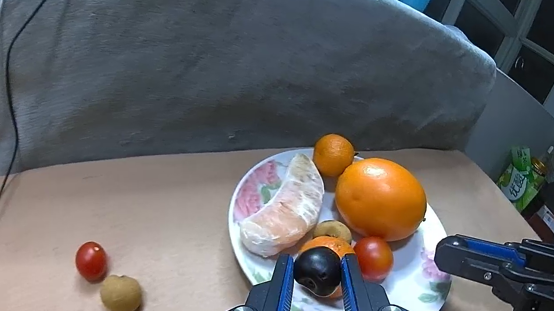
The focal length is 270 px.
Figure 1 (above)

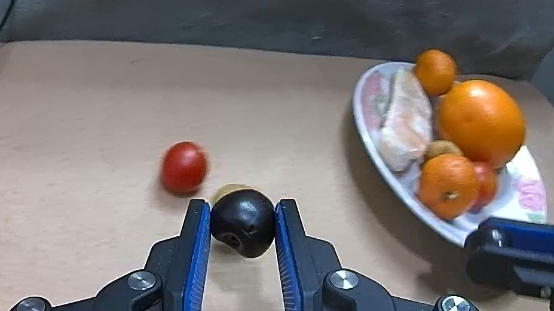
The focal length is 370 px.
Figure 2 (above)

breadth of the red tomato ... 2.3 cm
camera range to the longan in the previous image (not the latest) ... 11.5 cm
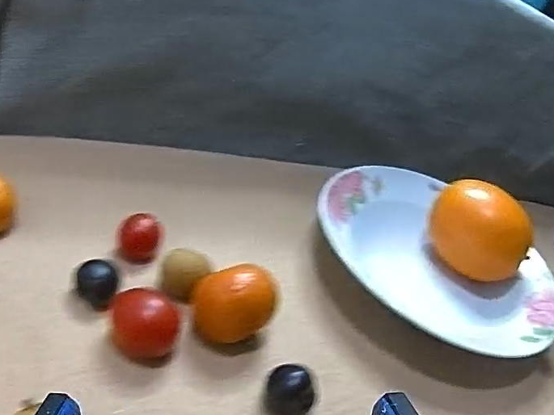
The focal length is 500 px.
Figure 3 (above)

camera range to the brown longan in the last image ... 24.4 cm
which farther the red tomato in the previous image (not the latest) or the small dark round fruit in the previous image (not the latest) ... the red tomato
